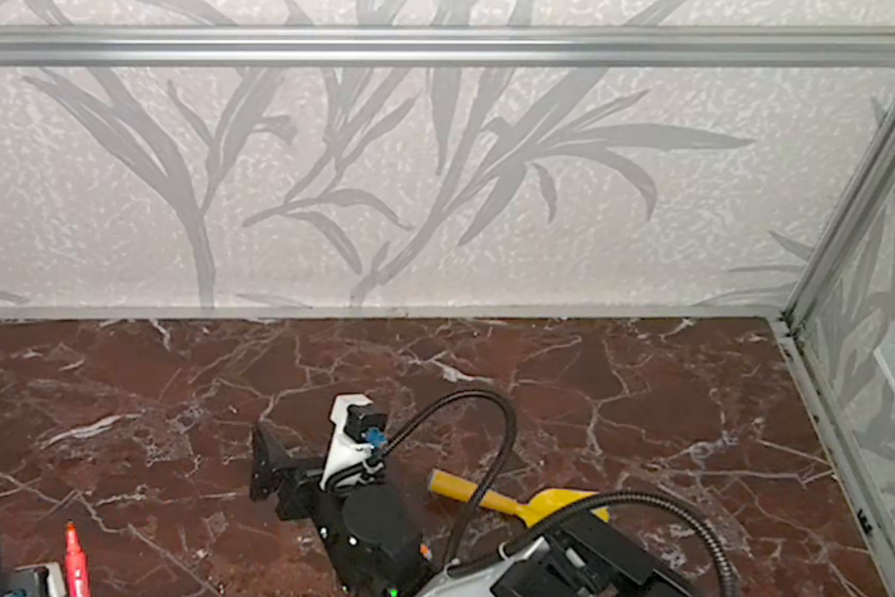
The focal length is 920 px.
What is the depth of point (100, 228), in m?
1.18
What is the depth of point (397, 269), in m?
1.23
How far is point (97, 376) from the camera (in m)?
1.18
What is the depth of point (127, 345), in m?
1.22
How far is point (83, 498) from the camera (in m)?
1.05
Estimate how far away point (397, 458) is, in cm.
109.6
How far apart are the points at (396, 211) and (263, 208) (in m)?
0.17
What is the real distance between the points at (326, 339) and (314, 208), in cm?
17.3
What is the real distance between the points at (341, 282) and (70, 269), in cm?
36.0
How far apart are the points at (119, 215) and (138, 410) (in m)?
0.25
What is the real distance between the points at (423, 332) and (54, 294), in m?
0.51
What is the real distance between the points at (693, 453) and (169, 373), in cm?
65.0
